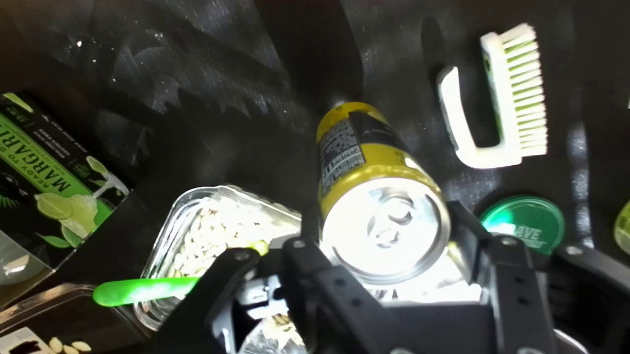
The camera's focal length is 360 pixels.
Check the photo: how much farther is point [603, 207] than point [185, 281]? Give it in centimetres. -> Just about 5.2 centimetres.
How far into the scene is the bright green plastic handle, counting from the camera? Give it in centimetres. -> Maybe 27.1 centimetres.
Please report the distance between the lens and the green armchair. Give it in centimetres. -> The camera can't see the green armchair from here.
Point [83, 38] or point [57, 333], farther from camera? -> Point [57, 333], by depth.
